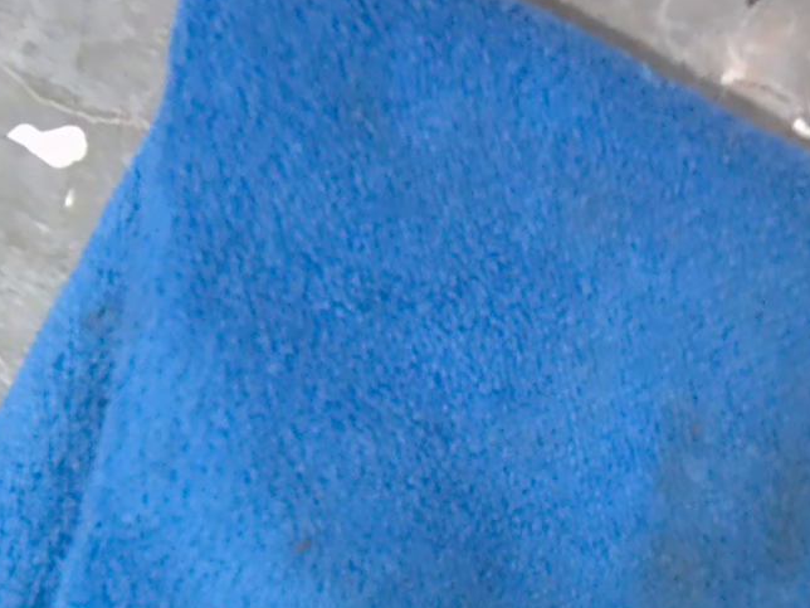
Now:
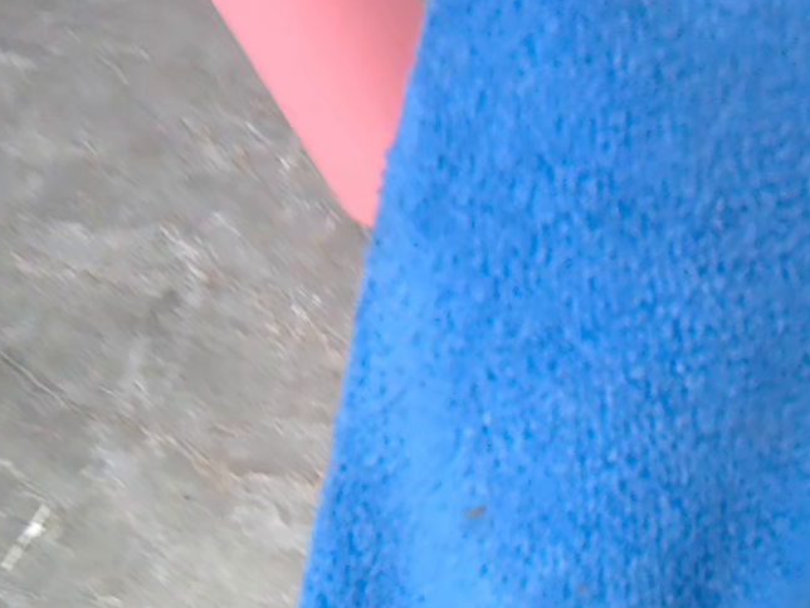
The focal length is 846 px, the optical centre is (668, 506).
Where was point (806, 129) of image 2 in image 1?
moved
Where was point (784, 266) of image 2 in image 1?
moved
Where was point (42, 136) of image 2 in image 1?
out of view
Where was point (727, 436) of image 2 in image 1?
moved
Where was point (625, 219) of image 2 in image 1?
moved
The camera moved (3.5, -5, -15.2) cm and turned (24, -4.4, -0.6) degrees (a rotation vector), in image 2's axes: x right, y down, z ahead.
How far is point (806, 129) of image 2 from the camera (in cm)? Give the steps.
Same point in image 1: it moved, so can't triangulate
Estimated depth ~ 8.4 cm
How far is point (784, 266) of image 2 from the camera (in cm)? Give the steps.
Same point in image 1: it moved, so can't triangulate
Estimated depth ~ 8.5 cm
